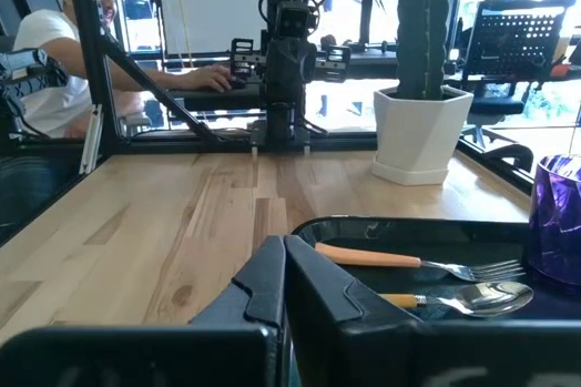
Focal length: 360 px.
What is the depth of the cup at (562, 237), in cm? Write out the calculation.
Actual span ≈ 12.6 cm
Opposite edges: (562, 155), (562, 283)
Apparent span = 283 − 155 = 128 px
Depth = focal length × actual span / apparent span = 360 × 12.6 / 128 = 35.4 cm
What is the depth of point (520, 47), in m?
2.103
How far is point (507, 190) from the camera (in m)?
0.558
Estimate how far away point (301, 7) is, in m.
0.543
